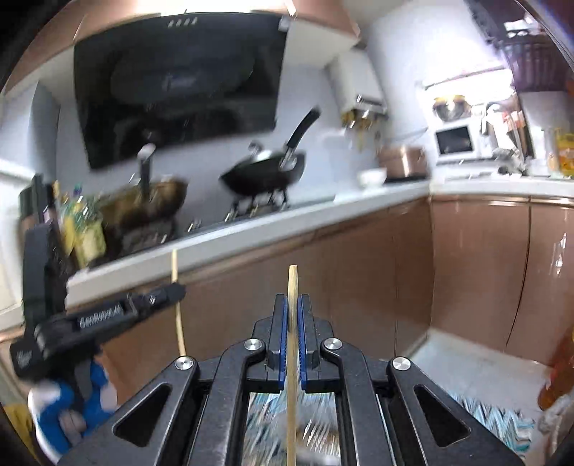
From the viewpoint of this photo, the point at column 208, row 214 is 93cm away.
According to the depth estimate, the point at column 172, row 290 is 21cm from the camera.
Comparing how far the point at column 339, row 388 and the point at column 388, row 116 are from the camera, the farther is the point at column 388, row 116.
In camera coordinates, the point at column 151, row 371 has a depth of 34cm.
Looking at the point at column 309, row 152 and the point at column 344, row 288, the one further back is the point at column 309, row 152.
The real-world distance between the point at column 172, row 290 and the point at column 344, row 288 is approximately 46cm.
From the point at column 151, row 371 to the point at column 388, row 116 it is 181cm.
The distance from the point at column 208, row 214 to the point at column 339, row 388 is 96cm.
